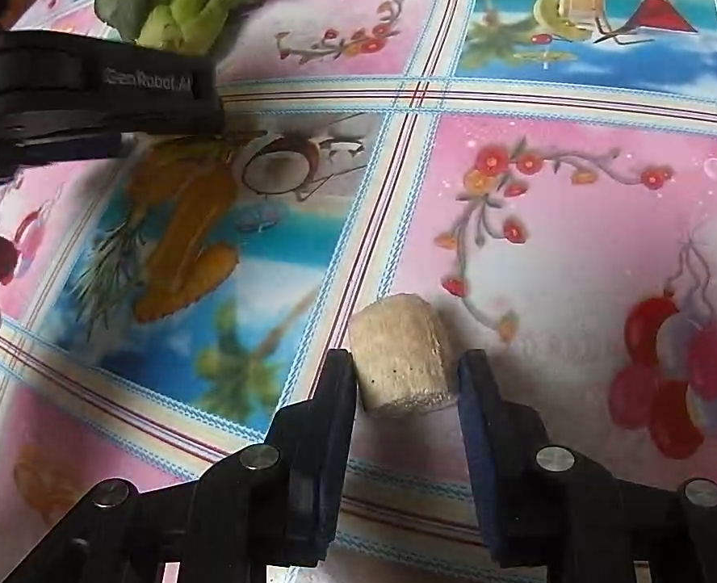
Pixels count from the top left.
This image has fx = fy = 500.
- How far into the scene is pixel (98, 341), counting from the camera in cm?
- approx. 17.0 cm
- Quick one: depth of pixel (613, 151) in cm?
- approx. 14.6 cm
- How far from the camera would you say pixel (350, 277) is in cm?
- approx. 15.3 cm
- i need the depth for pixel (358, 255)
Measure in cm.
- approx. 15.6 cm
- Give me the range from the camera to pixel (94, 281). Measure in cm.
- approx. 18.6 cm
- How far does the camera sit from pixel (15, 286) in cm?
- approx. 20.3 cm
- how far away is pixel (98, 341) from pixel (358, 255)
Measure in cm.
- approx. 10.4 cm
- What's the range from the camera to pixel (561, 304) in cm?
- approx. 12.9 cm
